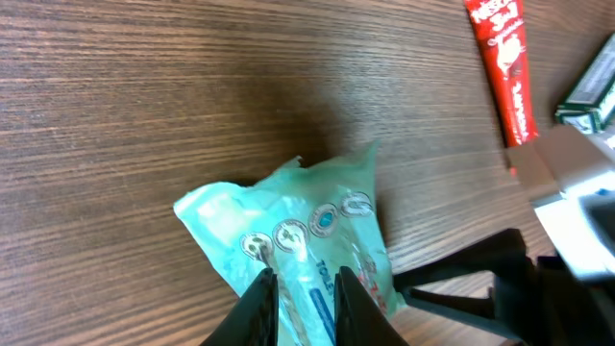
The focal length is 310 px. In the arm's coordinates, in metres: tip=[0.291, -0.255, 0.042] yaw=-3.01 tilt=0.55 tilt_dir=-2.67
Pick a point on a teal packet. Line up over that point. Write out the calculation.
Teal packet: pixel (293, 225)
Spot straight below the gripper: (263, 238)
Offset right in the picture ~ 0.011 m
Offset up in the picture ~ 0.005 m
Picture right, in the arm's axes = (cos(yaw), sin(yaw)) = (cos(-3.01), sin(-3.01)) = (-0.991, -0.131)
Picture up, in the arm's axes = (-sin(yaw), cos(yaw)) = (0.131, -0.991)
Move = offset right * picture right + offset up * picture up = 0.011 * (-0.991, -0.131) + 0.005 * (0.131, -0.991) = (-0.010, -0.006) m
New position = tip + move = (0.291, -0.255) + (-0.010, -0.006) = (0.281, -0.261) m
Distance to move = sqrt((-0.010)**2 + (-0.006)**2) = 0.012 m
Lined up before moving (within 0.02 m)? 0.012 < 0.02, so yes
